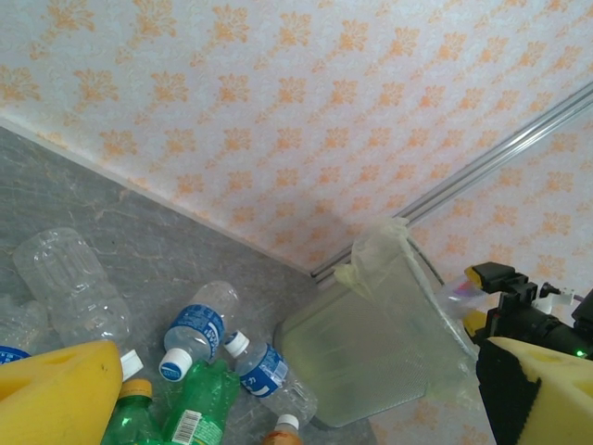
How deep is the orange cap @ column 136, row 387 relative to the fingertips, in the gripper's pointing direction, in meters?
0.170 meters
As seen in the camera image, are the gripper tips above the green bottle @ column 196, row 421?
yes
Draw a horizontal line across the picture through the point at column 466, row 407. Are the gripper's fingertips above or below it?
above
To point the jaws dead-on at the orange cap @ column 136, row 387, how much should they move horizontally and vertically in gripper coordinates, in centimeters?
left 15.1 centimeters and down 21.7 centimeters
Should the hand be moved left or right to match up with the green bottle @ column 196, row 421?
left
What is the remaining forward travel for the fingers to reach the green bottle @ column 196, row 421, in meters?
0.164 meters
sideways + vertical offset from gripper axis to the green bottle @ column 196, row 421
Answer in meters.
left 0.097 meters and down 0.258 meters
